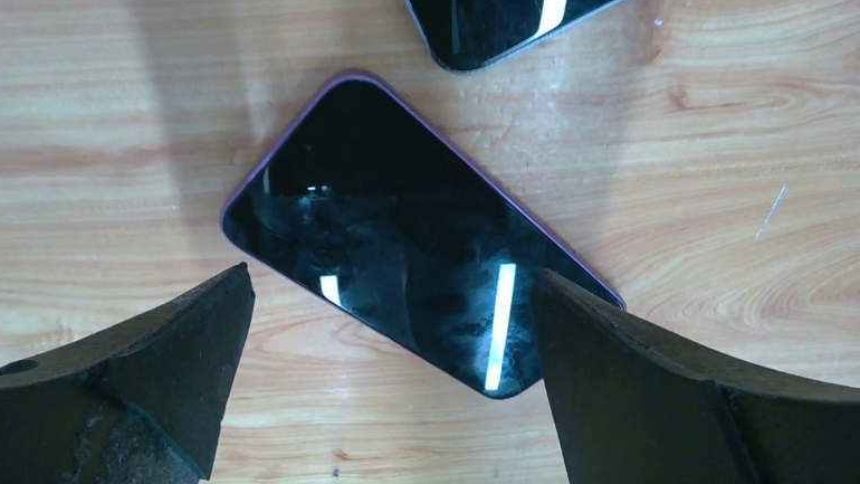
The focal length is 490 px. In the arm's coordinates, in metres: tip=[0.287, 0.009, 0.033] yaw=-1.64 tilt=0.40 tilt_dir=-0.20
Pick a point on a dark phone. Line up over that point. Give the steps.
Dark phone: pixel (364, 209)
Where the gripper would land: (387, 245)
Error right in the image: about -0.007 m
Error up in the image: about 0.015 m
Image right, in the arm's axes = (cos(yaw), sin(yaw)) = (cos(-1.64), sin(-1.64)) = (-0.069, -0.998)
Image up, in the arm's axes = (-sin(yaw), cos(yaw)) = (0.998, -0.069)
Move = error right * image right + error up * image up = -0.007 * (-0.069, -0.998) + 0.015 * (0.998, -0.069) = (0.015, 0.006) m
Target = tip + move = (0.287, 0.009) + (0.015, 0.006) = (0.302, 0.015) m
Length of the move = sqrt(0.015^2 + 0.006^2) = 0.016 m
Lined up already (within 0.02 m)? 0.016 < 0.02, so yes
